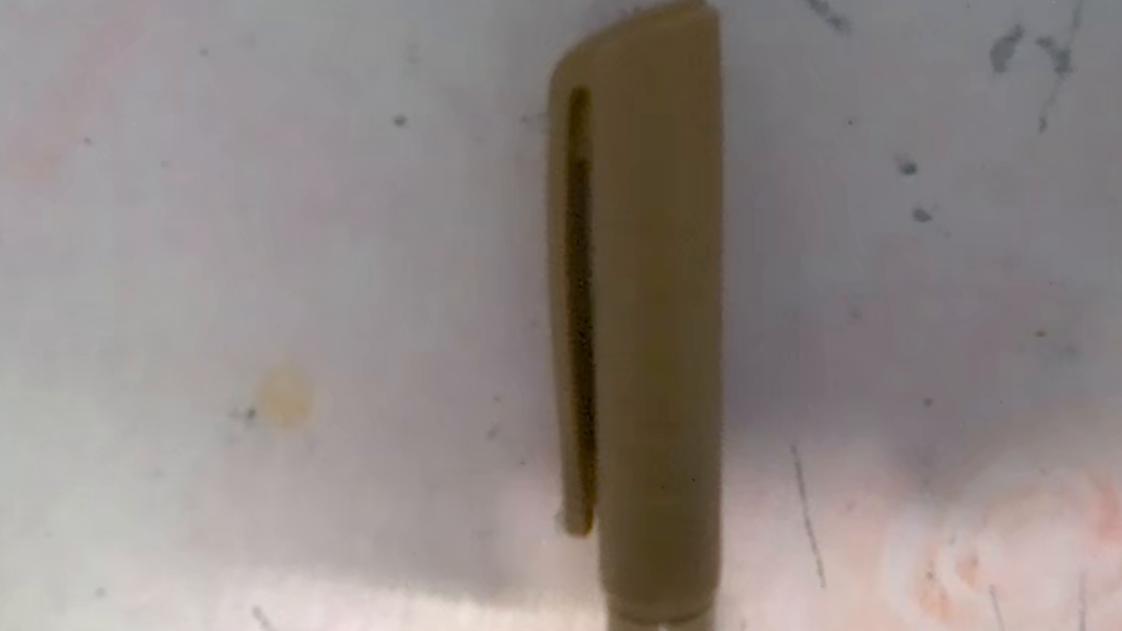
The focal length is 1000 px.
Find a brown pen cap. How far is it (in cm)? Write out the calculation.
Pixel: (637, 82)
Edges: (634, 15), (634, 618)
Size in pixels = 618 − 15 = 603 px
Physical size ≈ 5.8 cm
Distance = focal length × physical size / size in pixels = 1000 × 5.8 / 603 = 9.6 cm
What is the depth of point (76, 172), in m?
0.10
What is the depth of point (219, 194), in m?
0.10
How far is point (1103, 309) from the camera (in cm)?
11.7
